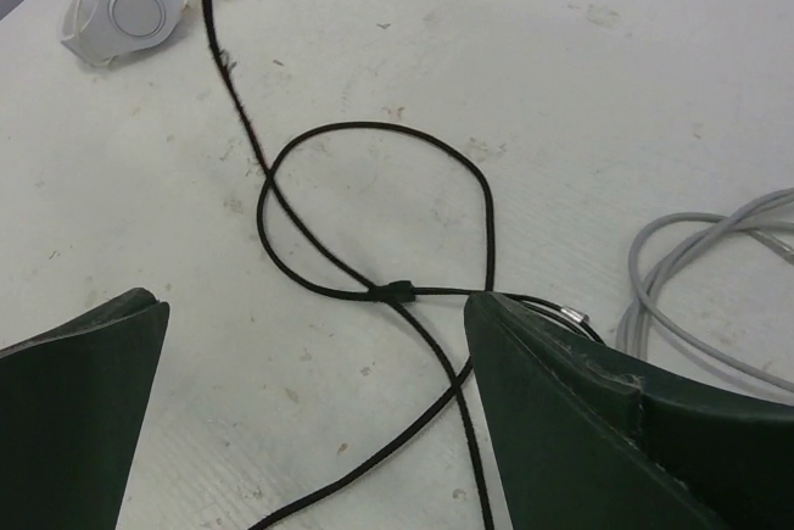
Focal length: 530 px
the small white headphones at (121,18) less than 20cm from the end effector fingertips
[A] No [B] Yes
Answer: A
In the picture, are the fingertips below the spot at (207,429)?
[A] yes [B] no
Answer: B
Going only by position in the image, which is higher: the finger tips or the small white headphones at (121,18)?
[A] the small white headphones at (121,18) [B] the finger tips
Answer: A
